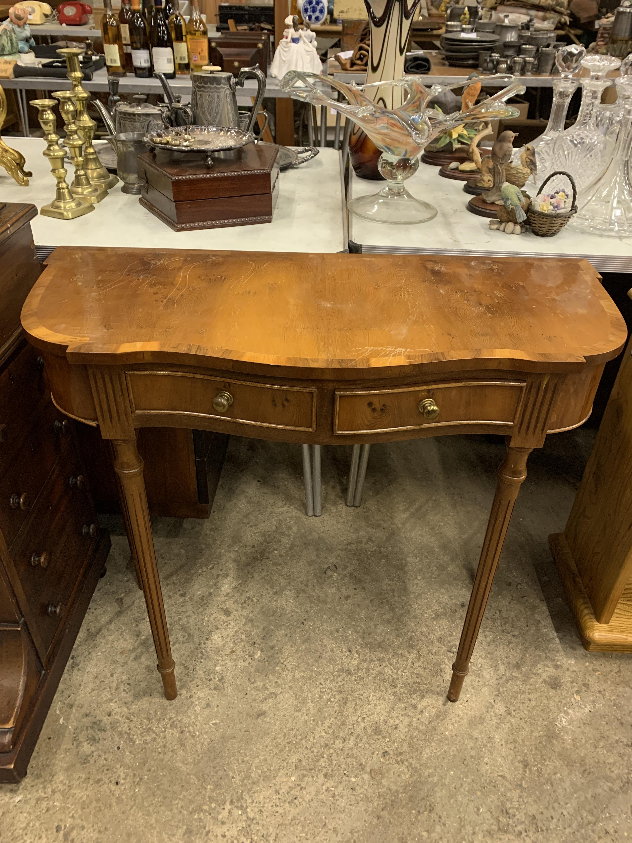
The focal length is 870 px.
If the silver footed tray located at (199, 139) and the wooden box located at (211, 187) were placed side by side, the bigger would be the wooden box.
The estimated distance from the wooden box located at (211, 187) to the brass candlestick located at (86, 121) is 1.0ft.
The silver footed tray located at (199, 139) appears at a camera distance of 5.3ft.
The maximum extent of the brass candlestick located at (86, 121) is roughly 0.9ft.
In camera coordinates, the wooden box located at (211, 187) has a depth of 5.1ft.
